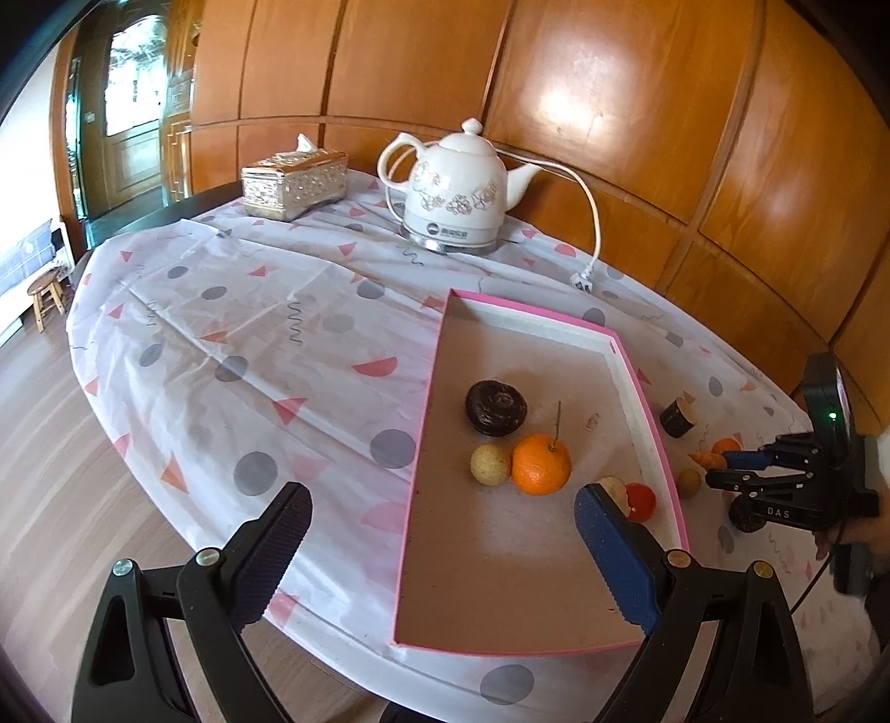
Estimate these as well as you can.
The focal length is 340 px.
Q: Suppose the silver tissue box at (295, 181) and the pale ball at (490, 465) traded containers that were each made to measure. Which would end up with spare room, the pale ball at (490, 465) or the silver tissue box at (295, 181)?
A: the pale ball
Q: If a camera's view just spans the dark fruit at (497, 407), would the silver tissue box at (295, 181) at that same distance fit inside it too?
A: no
